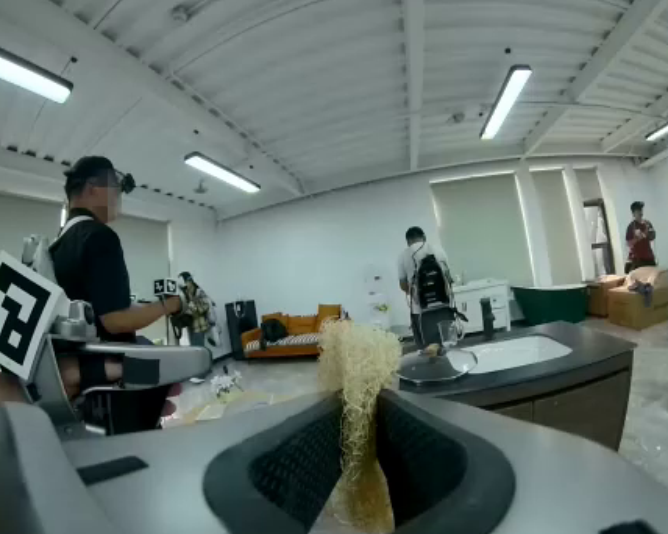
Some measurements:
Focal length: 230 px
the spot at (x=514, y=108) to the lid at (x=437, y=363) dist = 10 feet
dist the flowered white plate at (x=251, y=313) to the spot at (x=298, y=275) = not in frame
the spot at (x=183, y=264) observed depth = 13 feet
